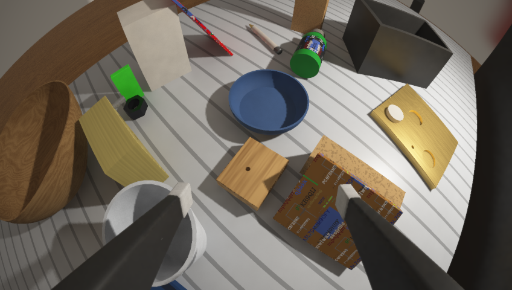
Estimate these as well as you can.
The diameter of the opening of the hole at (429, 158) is 3.1 cm.
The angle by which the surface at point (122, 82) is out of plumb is 0 deg.
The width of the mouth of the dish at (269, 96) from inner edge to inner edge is 10.2 cm.
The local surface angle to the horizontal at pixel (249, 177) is 0 deg.
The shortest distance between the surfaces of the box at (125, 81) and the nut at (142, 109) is 0.5 cm.
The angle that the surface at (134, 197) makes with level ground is 83 deg.
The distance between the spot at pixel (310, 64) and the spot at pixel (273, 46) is 8.9 cm.
